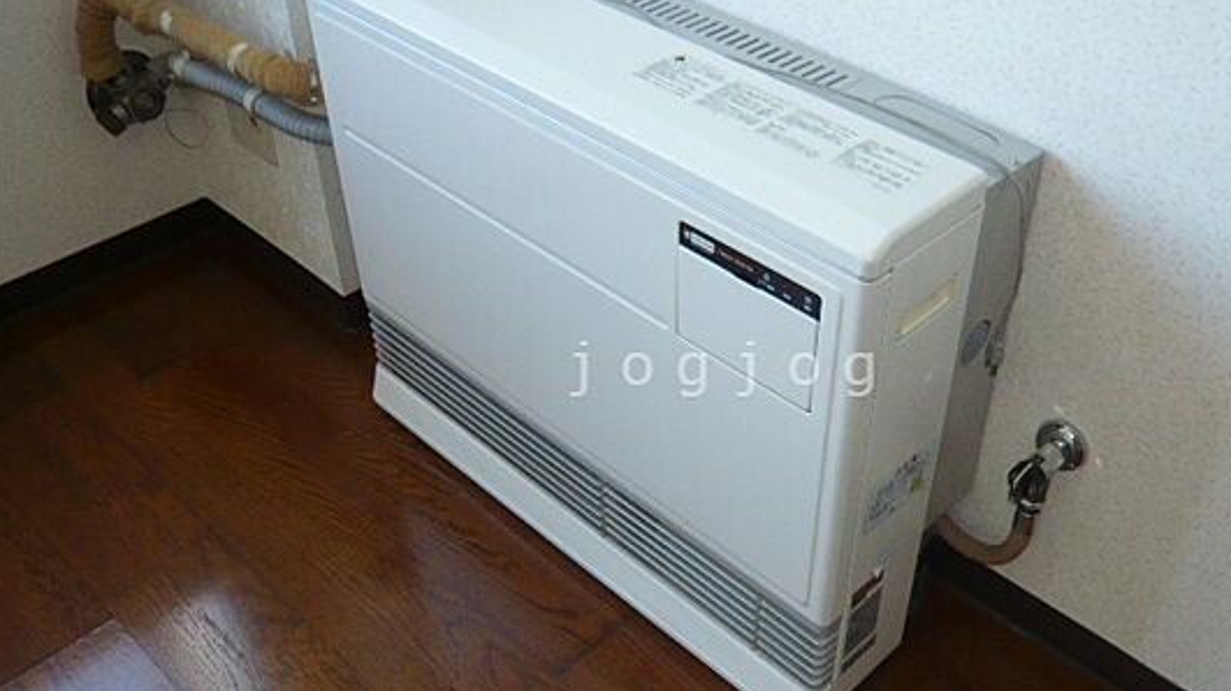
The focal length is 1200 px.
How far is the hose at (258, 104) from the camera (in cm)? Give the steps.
Endpoints: (166, 64), (331, 133)
Actual size ~ 24.3 cm
Size in the image = sqrt((331 - 166)**2 + (133 - 64)**2) = 179 px
Distance = focal length * actual size / size in the image = 1200 * 24.3 / 179 = 162.9 cm
